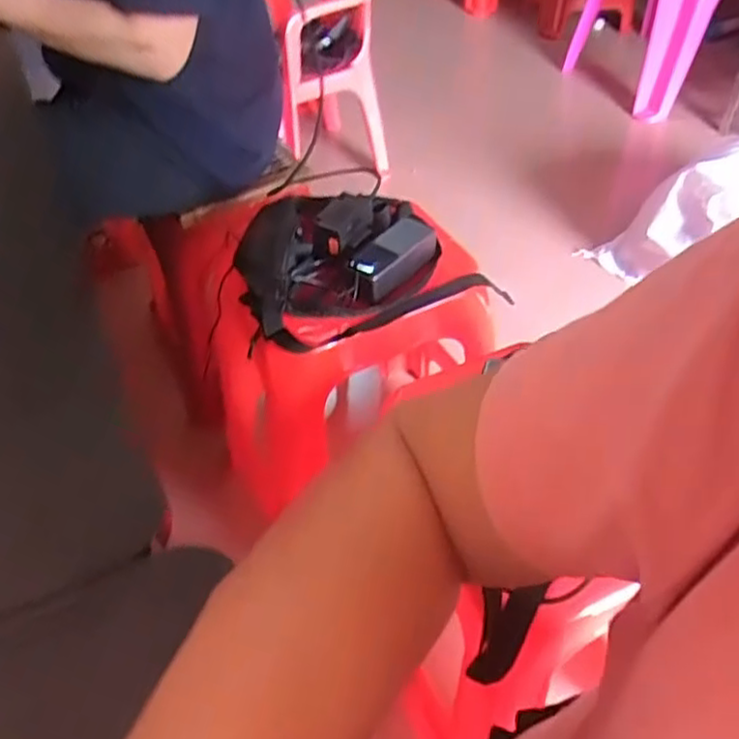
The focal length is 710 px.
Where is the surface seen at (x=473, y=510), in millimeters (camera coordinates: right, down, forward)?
(47, 64, 324)

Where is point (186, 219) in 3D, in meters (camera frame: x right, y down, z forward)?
(-0.270, -0.222, 1.046)

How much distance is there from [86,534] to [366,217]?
578mm

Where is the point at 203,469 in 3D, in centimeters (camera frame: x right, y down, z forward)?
(-31.5, 19.0, 135.0)

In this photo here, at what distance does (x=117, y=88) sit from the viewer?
0.89m

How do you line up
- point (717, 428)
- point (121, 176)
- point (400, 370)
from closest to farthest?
point (717, 428)
point (121, 176)
point (400, 370)

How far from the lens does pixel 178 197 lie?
1.08 meters

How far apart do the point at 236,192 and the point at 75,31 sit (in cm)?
31.6

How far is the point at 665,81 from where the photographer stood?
85.00 inches

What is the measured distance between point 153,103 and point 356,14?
81.7 cm

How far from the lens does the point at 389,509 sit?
1.056 feet

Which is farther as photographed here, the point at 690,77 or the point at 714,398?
the point at 690,77

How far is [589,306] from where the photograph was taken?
1.65 meters

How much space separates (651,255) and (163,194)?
109.5 centimetres

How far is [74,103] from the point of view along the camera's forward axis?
39.47 inches

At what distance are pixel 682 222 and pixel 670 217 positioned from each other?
4.3 centimetres

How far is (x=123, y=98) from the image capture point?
89.8 centimetres

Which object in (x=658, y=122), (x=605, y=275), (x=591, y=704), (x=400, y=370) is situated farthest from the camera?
(x=658, y=122)

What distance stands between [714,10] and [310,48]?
131.3 centimetres

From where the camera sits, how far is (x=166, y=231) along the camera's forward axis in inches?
43.93

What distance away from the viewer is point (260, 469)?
1.09 meters

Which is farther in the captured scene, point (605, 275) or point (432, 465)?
point (605, 275)

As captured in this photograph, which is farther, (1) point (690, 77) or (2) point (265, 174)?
(1) point (690, 77)
